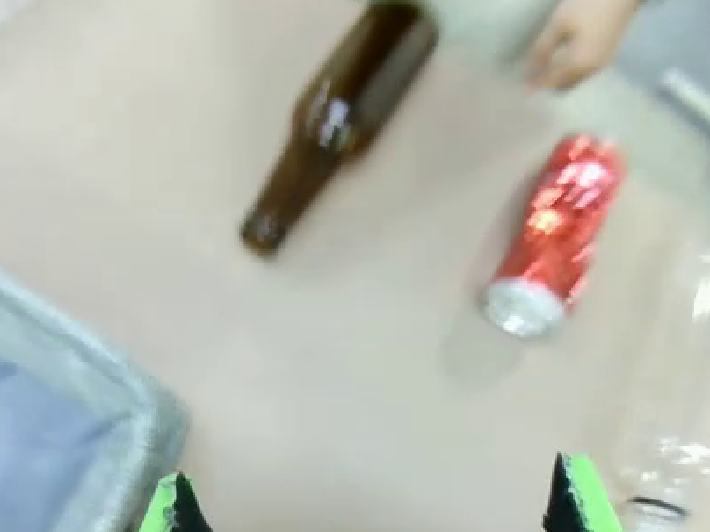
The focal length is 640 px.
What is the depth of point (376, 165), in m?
0.406
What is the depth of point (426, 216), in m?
0.405
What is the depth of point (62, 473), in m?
0.327
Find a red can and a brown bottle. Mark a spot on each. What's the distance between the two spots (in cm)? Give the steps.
Red can: at (536, 285), depth: about 35.9 cm
Brown bottle: at (348, 100), depth: about 36.0 cm
Gap in the image plane: about 15.3 cm
Depth gap = 36.0 - 35.9 = 0.1 cm
Distance = sqrt(gap in the image plane^2 + depth gap^2) = sqrt(15.3^2 + 0.1^2) = 15.3 cm
